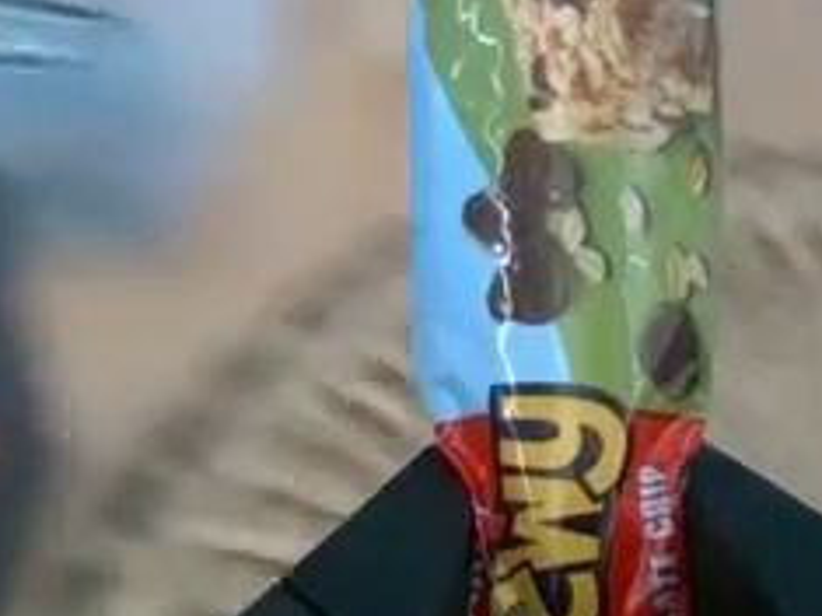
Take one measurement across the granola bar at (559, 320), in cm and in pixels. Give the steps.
Physical span ≈ 2.5 cm
Opposite edges: (414, 320), (708, 320)
Apparent span = 708 − 414 = 294 px
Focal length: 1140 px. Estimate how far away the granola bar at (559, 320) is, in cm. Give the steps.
Distance from the camera = focal length × physical span ÷ apparent span = 1140 × 2.5 ÷ 294 = 9.7 cm
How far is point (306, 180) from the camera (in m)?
0.34
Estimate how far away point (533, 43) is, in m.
0.09
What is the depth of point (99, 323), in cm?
30.7
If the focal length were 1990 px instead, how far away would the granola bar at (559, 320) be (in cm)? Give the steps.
Distance from the camera = focal length × physical span ÷ apparent span = 1990 × 2.5 ÷ 294 = 16.9 cm
